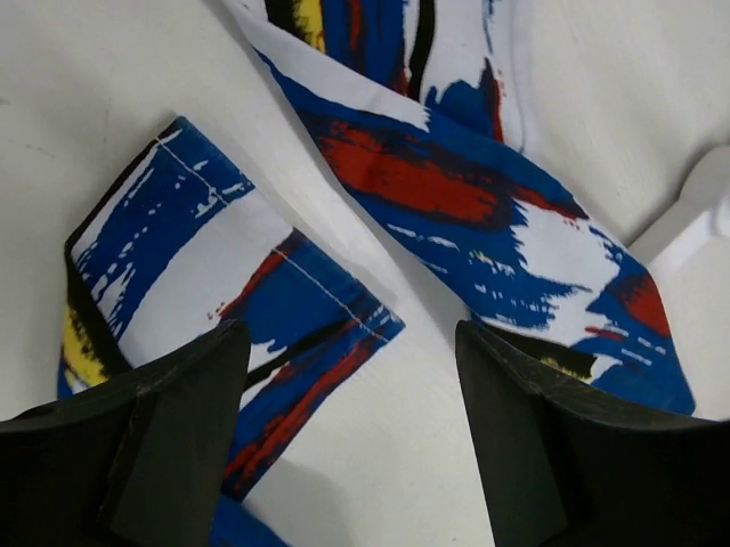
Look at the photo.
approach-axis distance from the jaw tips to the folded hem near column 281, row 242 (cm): 6.1
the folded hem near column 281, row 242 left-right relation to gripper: left
